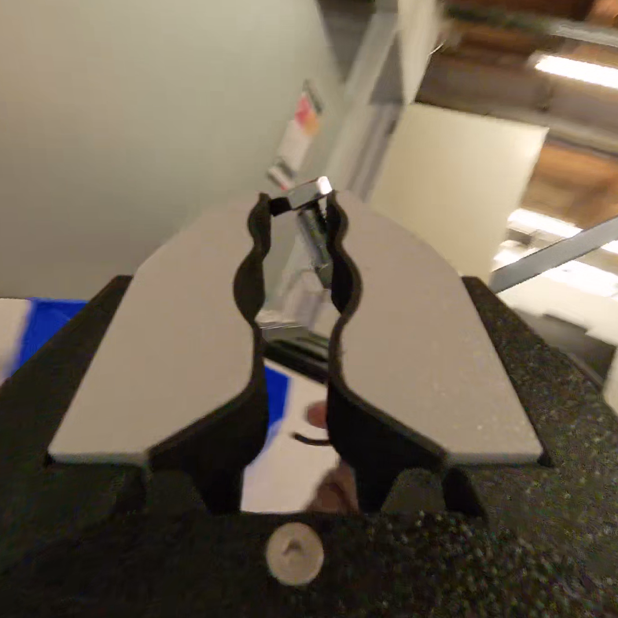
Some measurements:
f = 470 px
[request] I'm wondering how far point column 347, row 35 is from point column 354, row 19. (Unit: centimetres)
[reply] From point column 354, row 19 to point column 347, row 35 it is 18.5cm.
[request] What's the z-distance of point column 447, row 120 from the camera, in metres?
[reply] From the viewpoint of this photo, point column 447, row 120 is 3.008m away.
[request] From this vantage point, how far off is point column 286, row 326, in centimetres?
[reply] The distance between the lens and point column 286, row 326 is 190.3cm.
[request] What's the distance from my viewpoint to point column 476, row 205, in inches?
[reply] In this image, the depth of point column 476, row 205 is roughly 114.7in.
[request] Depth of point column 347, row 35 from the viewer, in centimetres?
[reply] Measured from the camera, point column 347, row 35 is 294.3cm away.
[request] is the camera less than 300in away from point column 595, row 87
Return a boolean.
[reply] True
